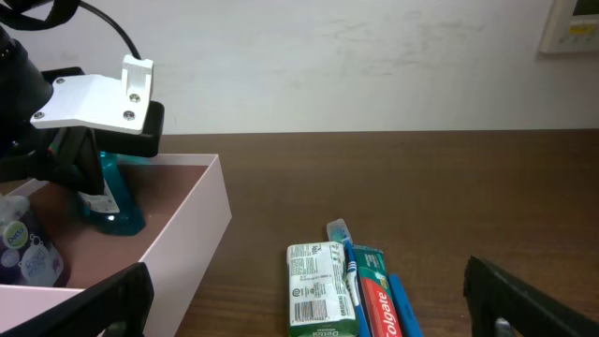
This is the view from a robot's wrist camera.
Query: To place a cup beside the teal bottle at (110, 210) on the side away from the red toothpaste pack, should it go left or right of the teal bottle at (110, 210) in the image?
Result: Left
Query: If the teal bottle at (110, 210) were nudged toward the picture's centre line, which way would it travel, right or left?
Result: Right
